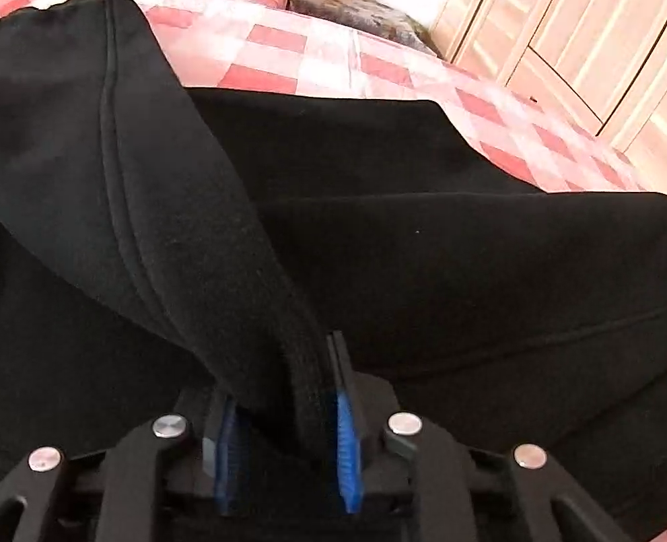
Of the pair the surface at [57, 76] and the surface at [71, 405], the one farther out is the surface at [57, 76].
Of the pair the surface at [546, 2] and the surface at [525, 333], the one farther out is the surface at [546, 2].
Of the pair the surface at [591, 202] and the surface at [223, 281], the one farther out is the surface at [591, 202].
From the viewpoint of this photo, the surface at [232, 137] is 212 mm away.
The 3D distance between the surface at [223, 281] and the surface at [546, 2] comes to 1142 mm.
